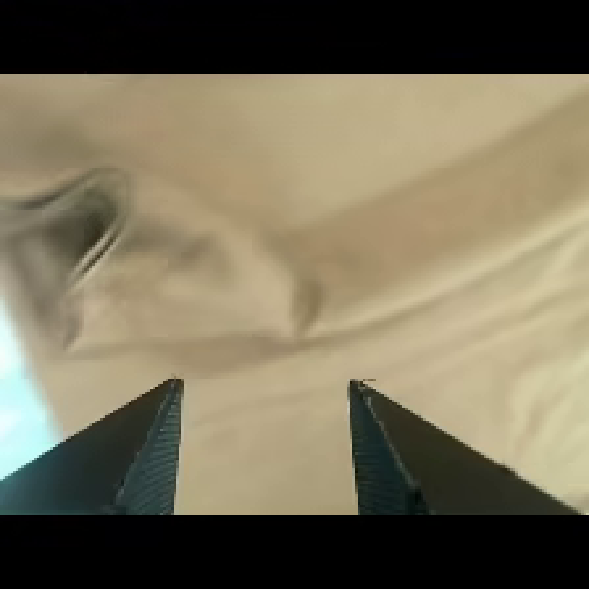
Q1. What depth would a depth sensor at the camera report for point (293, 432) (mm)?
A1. roughly 279 mm

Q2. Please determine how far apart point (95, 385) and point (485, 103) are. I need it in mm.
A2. roughly 186 mm

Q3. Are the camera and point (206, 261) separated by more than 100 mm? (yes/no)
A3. yes

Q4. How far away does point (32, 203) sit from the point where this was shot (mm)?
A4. roughly 199 mm

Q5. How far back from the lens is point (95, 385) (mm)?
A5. roughly 232 mm

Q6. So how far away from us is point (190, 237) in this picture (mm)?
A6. roughly 224 mm

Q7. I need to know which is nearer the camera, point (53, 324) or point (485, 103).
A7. point (53, 324)

